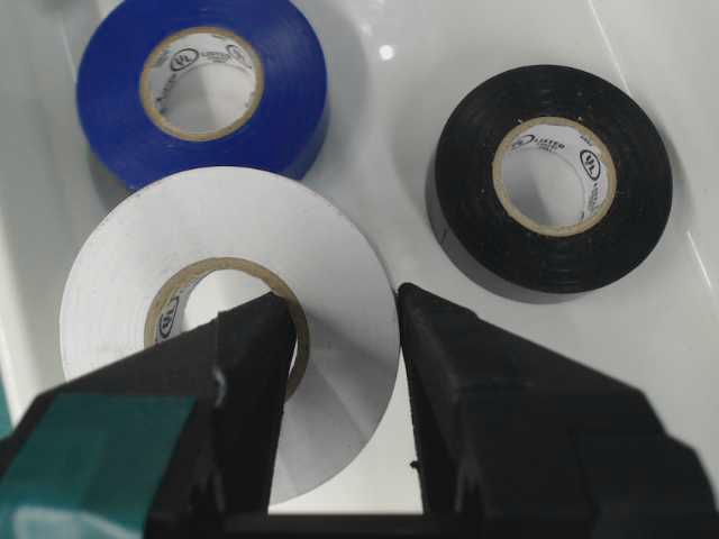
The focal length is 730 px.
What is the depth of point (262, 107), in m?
0.220
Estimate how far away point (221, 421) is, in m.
0.095
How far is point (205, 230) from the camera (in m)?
0.145
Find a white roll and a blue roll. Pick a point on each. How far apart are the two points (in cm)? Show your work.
White roll: at (200, 221), depth ≈ 14.5 cm
Blue roll: at (151, 42), depth ≈ 22.4 cm
Gap in the image plane ≈ 6.9 cm
Depth gap = 22.4 − 14.5 = 7.9 cm
Distance = √(gap in the image plane² + depth gap²) = √(6.9² + 7.9²) = 10.5 cm
